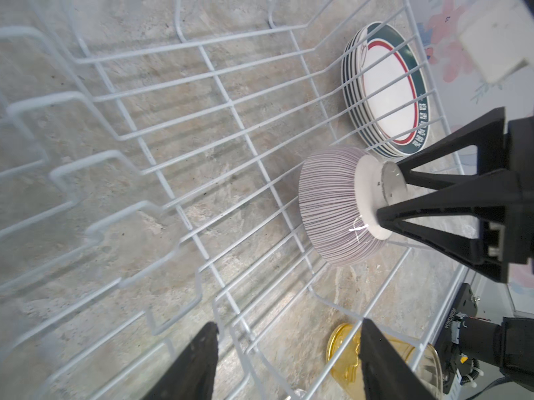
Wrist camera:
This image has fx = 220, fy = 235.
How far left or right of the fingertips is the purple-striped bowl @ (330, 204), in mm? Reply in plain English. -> 38 mm right, more or less.
